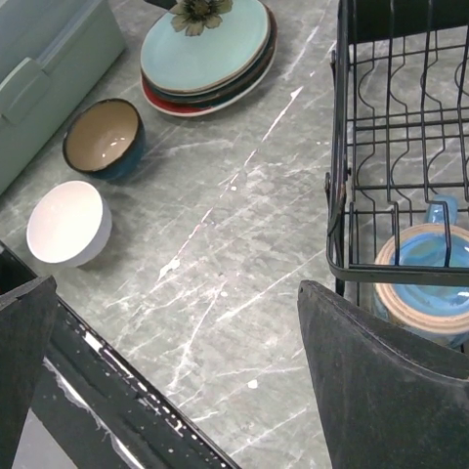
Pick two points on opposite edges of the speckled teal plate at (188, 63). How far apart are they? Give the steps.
True size ≈ 19.2 cm
Edge pixels: (141, 61), (267, 37)
Size in the image = sqrt((267 - 141)^2 + (61 - 37)^2) = 128 px
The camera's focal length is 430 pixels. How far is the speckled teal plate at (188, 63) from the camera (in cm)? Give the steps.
Depth = focal length * true size / size in the image = 430 * 19.2 / 128 = 64.5 cm
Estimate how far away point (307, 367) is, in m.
0.44
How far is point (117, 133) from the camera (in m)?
0.62
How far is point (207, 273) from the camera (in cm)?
52.3
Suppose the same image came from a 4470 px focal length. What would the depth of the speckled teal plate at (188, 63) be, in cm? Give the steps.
Depth = focal length * true size / size in the image = 4470 * 19.2 / 128 = 670.5 cm
